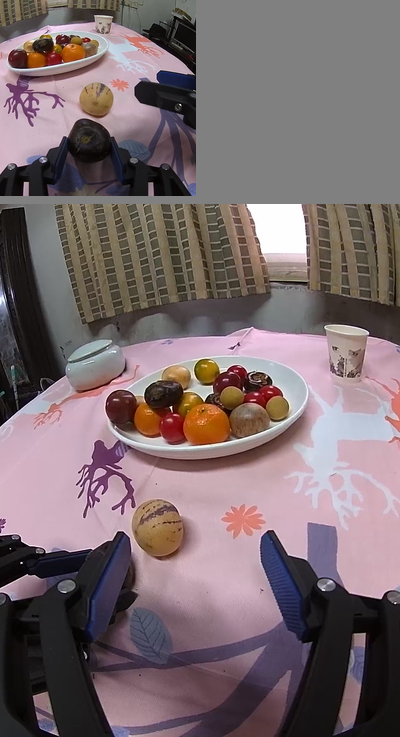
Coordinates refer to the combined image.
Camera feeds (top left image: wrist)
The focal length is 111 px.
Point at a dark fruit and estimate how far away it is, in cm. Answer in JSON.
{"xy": [89, 142], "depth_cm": 10.1}
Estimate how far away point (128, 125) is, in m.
0.139
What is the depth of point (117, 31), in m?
0.391
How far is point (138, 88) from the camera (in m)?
0.080
